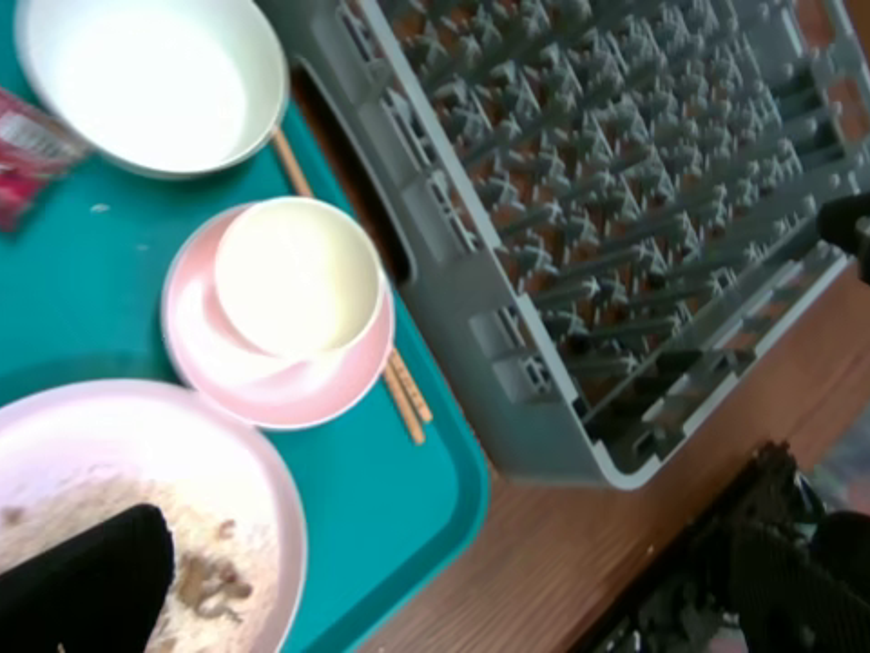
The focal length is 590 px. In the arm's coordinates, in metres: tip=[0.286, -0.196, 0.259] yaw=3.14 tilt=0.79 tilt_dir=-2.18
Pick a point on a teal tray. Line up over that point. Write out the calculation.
Teal tray: pixel (13, 316)
Where the gripper would land: (214, 457)
Gap right in the picture ≈ -0.095 m
Gap up in the picture ≈ 0.068 m
Picture right, in the arm's axes = (cos(yaw), sin(yaw)) = (cos(3.14), sin(3.14)) = (-1.000, 0.002)
Picture up, in the arm's axes = (-sin(yaw), cos(yaw)) = (-0.002, -1.000)
Move = gap right * picture right + gap up * picture up = -0.095 * (-1.000, 0.002) + 0.068 * (-0.002, -1.000) = (0.095, -0.068) m
New position = tip + move = (0.286, -0.196) + (0.095, -0.068) = (0.381, -0.264) m
Length of the move = sqrt(0.095^2 + (-0.068)^2) = 0.117 m
Already lined up (within 0.02 m)? 0.117 >= 0.02, so no
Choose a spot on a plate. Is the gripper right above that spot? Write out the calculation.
Plate: pixel (280, 392)
Where the gripper would land: (214, 457)
Gap right in the picture ≈ 0.029 m
Gap up in the picture ≈ 0.035 m
Picture right, in the arm's axes = (cos(yaw), sin(yaw)) = (cos(3.14), sin(3.14)) = (-1.000, 0.002)
Picture up, in the arm's axes = (-sin(yaw), cos(yaw)) = (-0.002, -1.000)
Move = gap right * picture right + gap up * picture up = 0.029 * (-1.000, 0.002) + 0.035 * (-0.002, -1.000) = (-0.029, -0.035) m
New position = tip + move = (0.286, -0.196) + (-0.029, -0.035) = (0.257, -0.231) m
Length of the move = sqrt((-0.029)^2 + (-0.035)^2) = 0.045 m
Lined up (within 0.02 m)? 0.045 >= 0.02, so no
